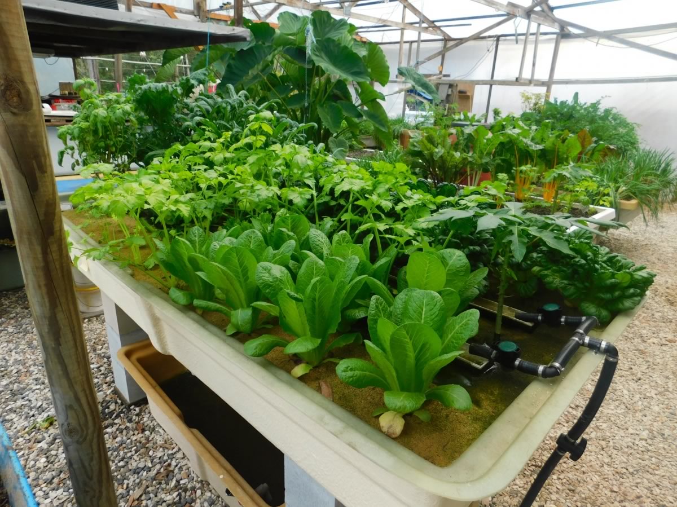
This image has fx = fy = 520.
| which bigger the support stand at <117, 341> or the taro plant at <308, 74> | taro plant |
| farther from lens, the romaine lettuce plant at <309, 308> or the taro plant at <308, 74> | taro plant |
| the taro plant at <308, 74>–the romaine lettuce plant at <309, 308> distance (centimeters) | 276 |
